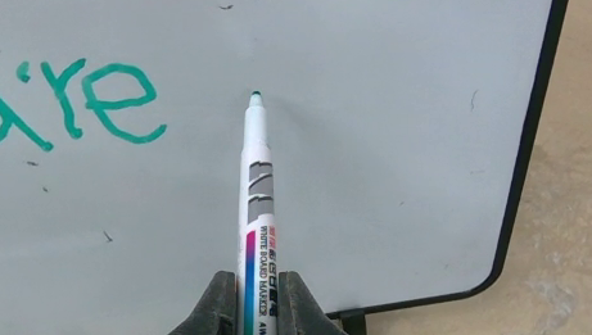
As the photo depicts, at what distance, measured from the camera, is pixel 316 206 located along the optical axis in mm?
248

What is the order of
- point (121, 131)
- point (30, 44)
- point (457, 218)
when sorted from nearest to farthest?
point (30, 44), point (121, 131), point (457, 218)

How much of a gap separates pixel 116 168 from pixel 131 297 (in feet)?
0.262

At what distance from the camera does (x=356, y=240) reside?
0.264 metres

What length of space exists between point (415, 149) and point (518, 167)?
0.158ft

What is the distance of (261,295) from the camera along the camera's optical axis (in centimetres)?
13.2

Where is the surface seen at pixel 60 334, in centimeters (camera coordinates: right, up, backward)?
(-12.5, -8.8, -28.2)

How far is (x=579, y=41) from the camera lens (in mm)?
387

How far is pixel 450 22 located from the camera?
0.666ft

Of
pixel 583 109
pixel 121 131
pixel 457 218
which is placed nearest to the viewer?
pixel 121 131

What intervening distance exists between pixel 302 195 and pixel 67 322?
0.144 metres

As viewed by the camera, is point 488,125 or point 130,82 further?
point 488,125

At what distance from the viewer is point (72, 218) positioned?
24.0 centimetres

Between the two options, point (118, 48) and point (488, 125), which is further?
point (488, 125)

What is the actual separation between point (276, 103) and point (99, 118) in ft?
0.223

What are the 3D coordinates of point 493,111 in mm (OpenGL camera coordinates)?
(78, 22, -228)

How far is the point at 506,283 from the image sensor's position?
335 millimetres

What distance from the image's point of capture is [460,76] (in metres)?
0.216

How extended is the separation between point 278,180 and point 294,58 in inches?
2.18

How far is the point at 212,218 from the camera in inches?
9.75

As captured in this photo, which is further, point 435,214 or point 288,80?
point 435,214

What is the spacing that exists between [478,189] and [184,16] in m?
0.146

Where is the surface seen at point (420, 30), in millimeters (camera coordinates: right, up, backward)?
(43, 47, -204)
